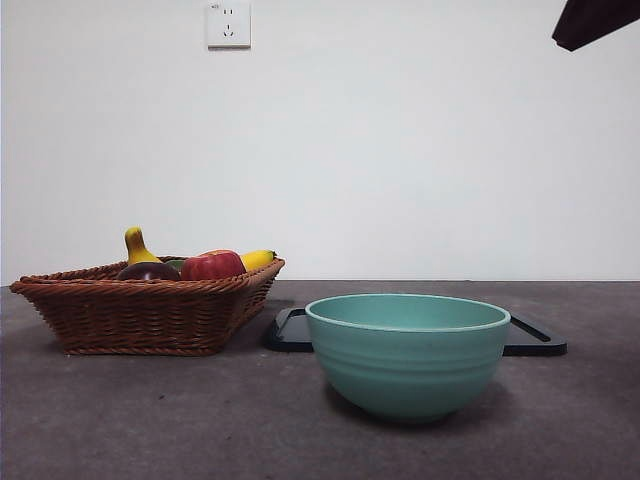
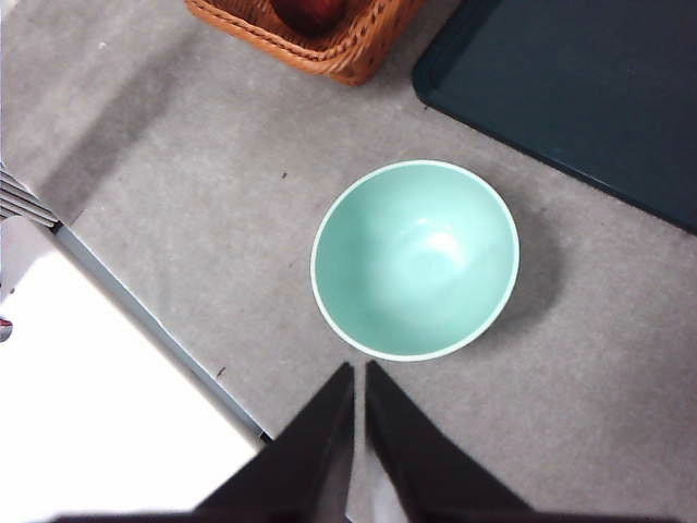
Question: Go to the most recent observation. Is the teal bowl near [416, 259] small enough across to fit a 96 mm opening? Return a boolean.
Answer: false

